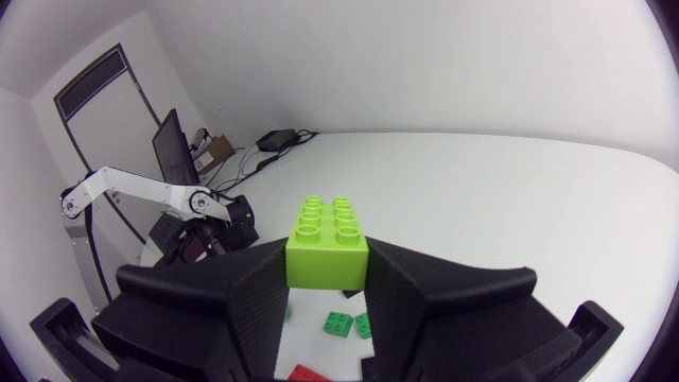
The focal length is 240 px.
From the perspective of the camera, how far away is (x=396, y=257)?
7.3cm

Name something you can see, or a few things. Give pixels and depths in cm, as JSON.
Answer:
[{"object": "lime-green brick", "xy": [330, 243], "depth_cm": 9.9}]

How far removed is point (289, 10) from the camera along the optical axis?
67.2cm

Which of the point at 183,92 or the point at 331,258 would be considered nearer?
the point at 331,258

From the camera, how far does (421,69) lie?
539 mm

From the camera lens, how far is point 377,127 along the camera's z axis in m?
0.79

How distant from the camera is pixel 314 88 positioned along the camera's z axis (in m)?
0.88

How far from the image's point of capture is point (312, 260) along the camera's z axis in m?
0.09

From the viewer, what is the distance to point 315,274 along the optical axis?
9.6 cm

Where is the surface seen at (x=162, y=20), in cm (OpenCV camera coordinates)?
(-159.2, -150.1, 149.7)

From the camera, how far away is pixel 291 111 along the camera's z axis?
1.09m

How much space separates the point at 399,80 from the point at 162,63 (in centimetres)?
275.9

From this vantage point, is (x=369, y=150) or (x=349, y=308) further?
(x=369, y=150)

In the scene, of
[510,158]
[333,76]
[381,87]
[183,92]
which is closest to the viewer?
[510,158]

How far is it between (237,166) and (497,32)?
1.24 metres

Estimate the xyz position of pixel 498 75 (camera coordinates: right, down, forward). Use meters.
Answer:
(0.371, -0.228, 0.404)

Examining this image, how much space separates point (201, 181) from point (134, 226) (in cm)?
167.6

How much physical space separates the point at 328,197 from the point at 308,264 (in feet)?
1.64
